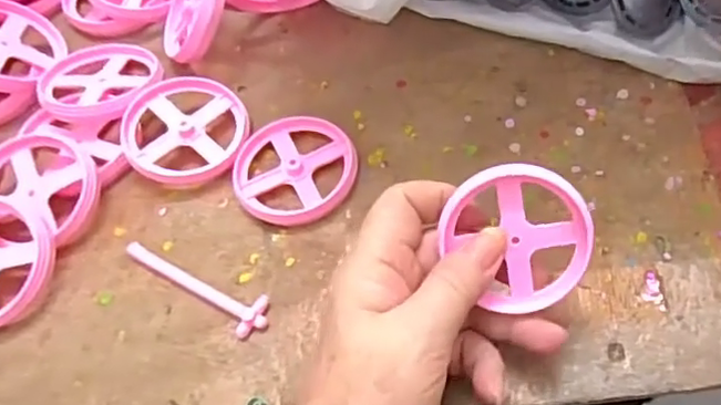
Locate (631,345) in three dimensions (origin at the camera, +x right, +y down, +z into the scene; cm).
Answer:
(12.8, 6.8, 29.6)

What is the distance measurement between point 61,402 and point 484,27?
0.298m

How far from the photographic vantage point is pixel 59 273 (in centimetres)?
37.4

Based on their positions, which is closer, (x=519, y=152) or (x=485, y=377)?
(x=485, y=377)

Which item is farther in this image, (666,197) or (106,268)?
(106,268)

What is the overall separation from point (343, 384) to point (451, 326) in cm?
4.5

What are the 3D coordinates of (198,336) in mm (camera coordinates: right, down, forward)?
(-73, 63, 343)

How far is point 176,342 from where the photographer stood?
1.126 ft

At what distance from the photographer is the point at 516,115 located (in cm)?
37.2

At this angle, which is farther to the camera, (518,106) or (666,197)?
(518,106)

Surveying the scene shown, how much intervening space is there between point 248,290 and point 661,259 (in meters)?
0.208

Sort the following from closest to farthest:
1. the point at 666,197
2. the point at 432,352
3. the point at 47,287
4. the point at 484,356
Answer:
the point at 432,352, the point at 484,356, the point at 666,197, the point at 47,287

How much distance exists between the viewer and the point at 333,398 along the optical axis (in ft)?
0.805

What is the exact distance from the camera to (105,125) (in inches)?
16.44

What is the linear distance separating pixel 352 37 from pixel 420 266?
0.199 m

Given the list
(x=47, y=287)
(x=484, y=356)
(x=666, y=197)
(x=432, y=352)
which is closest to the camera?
(x=432, y=352)

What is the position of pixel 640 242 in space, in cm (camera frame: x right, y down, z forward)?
(14.4, 2.1, 32.0)

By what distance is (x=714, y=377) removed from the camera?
0.920 feet

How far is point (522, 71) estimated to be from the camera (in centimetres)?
38.9

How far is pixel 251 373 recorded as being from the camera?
0.328 m

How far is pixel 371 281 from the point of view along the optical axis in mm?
260

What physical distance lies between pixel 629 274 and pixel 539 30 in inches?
6.18

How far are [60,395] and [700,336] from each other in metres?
0.297
